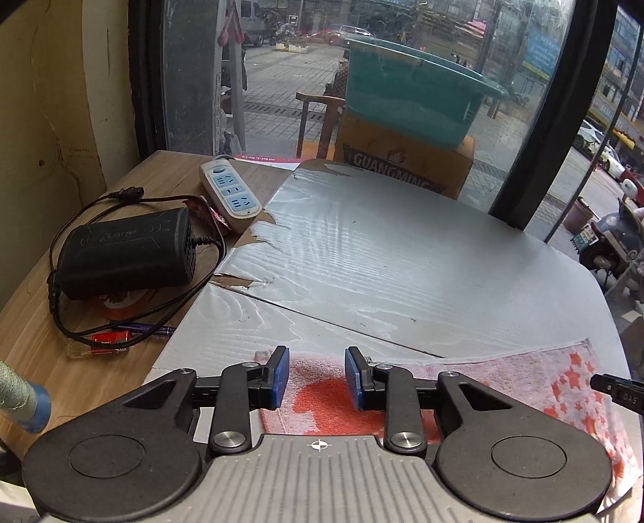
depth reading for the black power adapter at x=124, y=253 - 27.2cm
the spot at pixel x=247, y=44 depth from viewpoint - 40.3cm
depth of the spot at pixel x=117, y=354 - 25.8cm
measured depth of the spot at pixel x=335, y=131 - 54.0cm
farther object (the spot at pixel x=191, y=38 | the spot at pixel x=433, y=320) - the spot at pixel x=191, y=38
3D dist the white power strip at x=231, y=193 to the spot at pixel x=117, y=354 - 26.7cm
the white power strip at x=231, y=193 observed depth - 40.9cm
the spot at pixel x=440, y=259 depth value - 36.9cm
